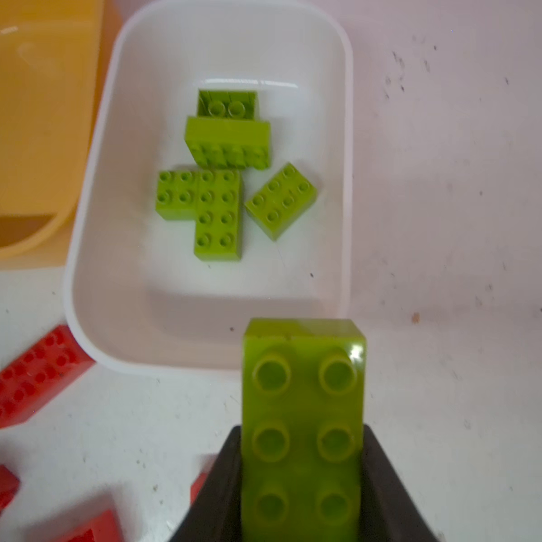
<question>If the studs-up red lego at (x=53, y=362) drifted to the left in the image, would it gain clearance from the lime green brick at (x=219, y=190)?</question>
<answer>Yes.</answer>
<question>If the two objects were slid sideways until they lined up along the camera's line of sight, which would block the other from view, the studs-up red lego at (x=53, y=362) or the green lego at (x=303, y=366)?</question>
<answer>The green lego.</answer>
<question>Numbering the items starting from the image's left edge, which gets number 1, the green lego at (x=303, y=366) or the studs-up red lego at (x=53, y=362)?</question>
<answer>The studs-up red lego.</answer>
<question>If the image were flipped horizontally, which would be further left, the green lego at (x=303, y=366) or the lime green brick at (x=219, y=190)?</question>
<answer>The green lego.</answer>
